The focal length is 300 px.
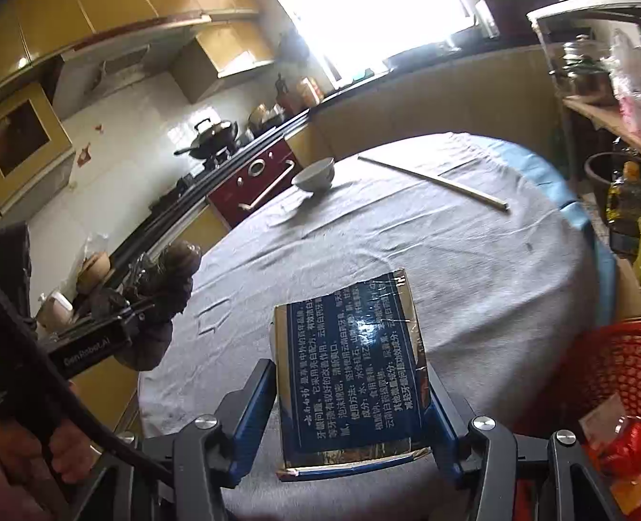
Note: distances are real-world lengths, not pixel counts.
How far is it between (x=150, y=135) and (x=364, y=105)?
1210 millimetres

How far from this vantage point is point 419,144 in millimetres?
663

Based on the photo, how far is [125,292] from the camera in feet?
0.694

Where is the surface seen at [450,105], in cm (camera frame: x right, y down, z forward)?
(65.5, -82.4, 127.2)

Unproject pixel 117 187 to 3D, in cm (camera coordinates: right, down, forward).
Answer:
(-101.7, -38.6, 119.0)

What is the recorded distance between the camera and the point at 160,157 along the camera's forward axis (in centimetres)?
140.8

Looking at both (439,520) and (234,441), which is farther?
(439,520)

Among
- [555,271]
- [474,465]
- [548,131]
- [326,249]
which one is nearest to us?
[474,465]

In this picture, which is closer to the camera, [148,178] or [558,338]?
[558,338]

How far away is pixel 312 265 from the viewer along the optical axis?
459 mm

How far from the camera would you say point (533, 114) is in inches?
42.47

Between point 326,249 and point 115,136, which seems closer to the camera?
point 326,249

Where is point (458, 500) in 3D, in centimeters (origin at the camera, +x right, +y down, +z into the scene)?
(10.3, 18.1, 14.9)

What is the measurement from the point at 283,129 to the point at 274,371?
1.483 metres

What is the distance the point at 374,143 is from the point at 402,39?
0.937 metres

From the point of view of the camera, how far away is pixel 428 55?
124.2cm

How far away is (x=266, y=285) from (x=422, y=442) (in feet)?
1.404

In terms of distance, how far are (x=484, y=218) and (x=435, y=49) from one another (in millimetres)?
1482

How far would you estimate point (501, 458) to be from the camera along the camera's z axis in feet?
0.174

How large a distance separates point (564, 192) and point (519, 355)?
256mm

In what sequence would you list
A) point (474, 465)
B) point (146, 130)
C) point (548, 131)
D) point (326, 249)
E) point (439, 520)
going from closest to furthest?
1. point (474, 465)
2. point (439, 520)
3. point (326, 249)
4. point (548, 131)
5. point (146, 130)

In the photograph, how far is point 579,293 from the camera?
0.178 m

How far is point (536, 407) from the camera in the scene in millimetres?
177
